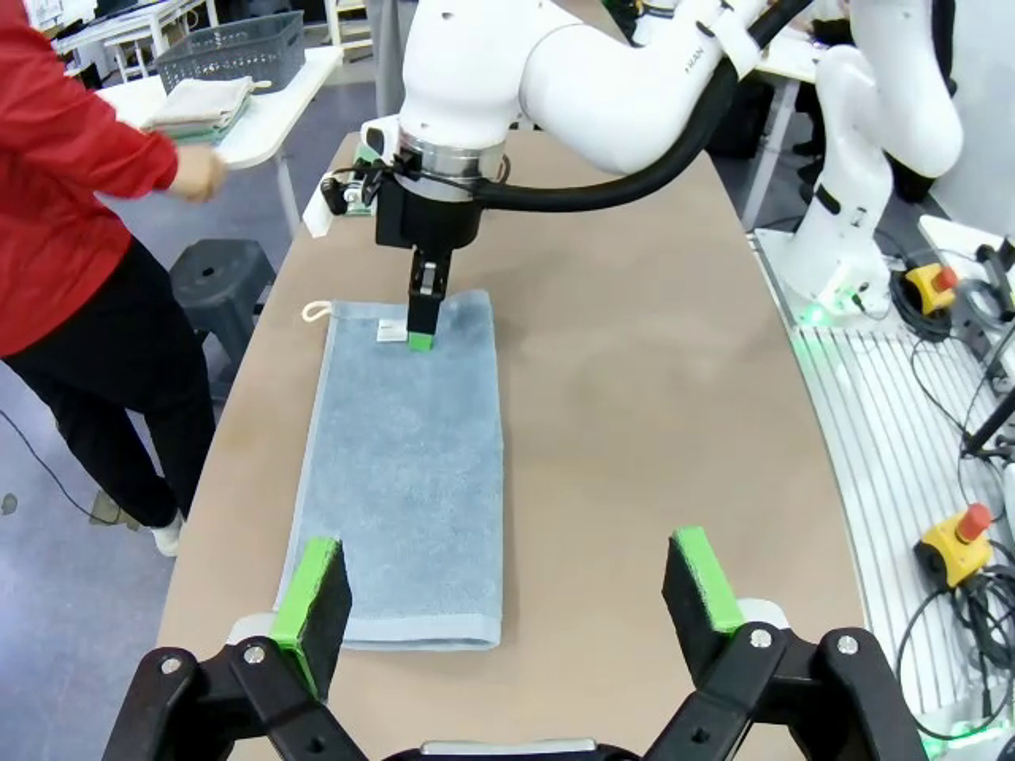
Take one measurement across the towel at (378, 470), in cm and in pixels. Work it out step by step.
Real size ≈ 17.6 cm
Endpoints: (303, 470), (501, 470)
Apparent size = 501 - 303 = 198 px
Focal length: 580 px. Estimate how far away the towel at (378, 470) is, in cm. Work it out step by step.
Distance from the camera = focal length · real size / apparent size = 580 · 17.6 / 198 = 51.6 cm
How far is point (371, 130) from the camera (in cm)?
46.3
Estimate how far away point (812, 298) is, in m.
0.825
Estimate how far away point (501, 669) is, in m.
0.390
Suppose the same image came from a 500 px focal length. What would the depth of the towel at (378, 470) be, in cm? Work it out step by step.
Distance from the camera = focal length · real size / apparent size = 500 · 17.6 / 198 = 44.4 cm
